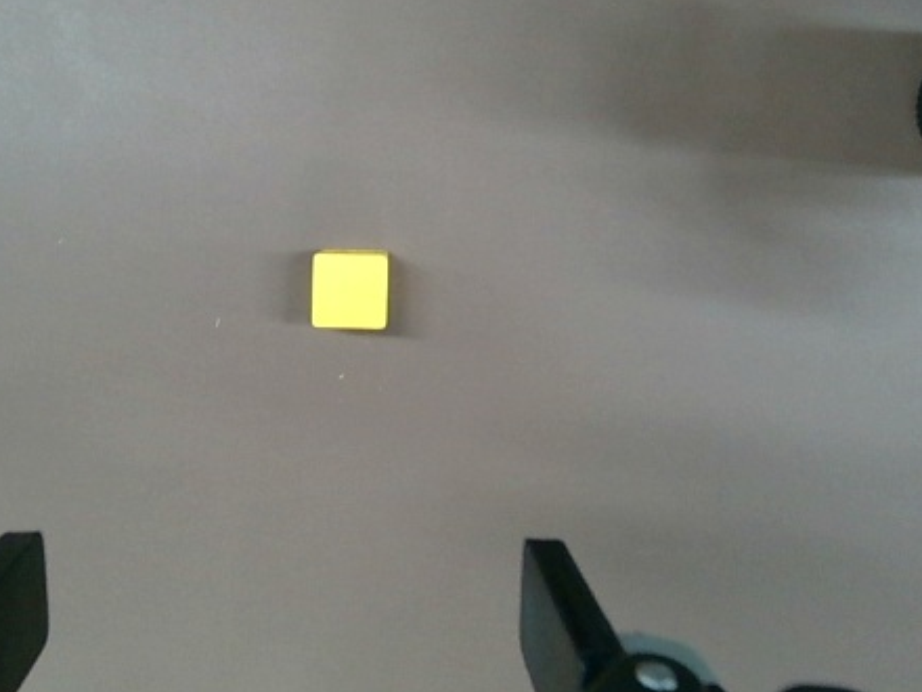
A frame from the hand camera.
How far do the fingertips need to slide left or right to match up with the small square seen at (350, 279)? 1.8 cm right.
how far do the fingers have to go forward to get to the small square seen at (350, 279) 37.9 cm.
